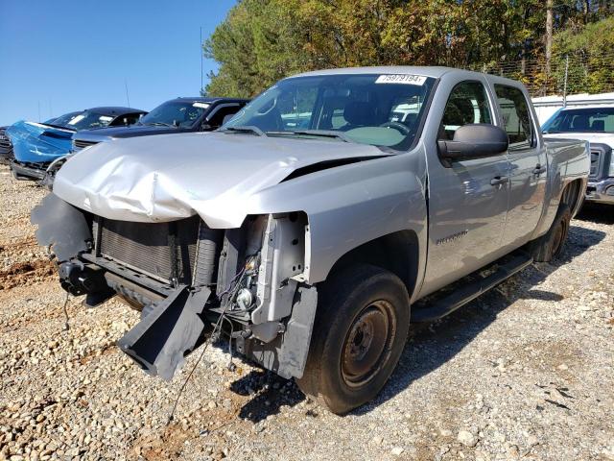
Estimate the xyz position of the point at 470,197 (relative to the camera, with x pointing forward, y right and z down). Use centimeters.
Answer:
(345, 113, -23)

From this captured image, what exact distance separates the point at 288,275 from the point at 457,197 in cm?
151

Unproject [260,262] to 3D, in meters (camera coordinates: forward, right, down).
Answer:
(2.36, -0.22, 0.15)

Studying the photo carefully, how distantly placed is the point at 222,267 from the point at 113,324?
2.02 m

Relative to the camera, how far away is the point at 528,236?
4.79 metres

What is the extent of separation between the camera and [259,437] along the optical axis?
2742mm

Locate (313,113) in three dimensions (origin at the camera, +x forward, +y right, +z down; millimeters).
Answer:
(3744, 47, -874)

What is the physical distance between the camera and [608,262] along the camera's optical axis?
6.05m

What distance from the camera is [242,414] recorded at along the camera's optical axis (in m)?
2.94

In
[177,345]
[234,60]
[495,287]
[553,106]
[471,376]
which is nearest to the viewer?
[177,345]

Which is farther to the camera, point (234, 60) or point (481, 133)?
point (234, 60)

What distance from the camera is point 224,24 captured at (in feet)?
122

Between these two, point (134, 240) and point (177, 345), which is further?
point (134, 240)

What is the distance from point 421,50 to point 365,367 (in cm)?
1846

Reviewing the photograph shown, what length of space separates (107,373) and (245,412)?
40.7 inches

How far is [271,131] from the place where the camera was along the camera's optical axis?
366 cm

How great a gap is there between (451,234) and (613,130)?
23.1 ft

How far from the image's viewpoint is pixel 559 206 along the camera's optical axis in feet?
18.5

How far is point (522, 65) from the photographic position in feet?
68.3

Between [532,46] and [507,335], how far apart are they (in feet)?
79.1

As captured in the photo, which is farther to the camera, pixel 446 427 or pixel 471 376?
pixel 471 376

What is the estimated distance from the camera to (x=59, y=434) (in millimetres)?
2734

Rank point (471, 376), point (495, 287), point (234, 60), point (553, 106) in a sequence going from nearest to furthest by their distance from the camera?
point (471, 376) < point (495, 287) < point (553, 106) < point (234, 60)
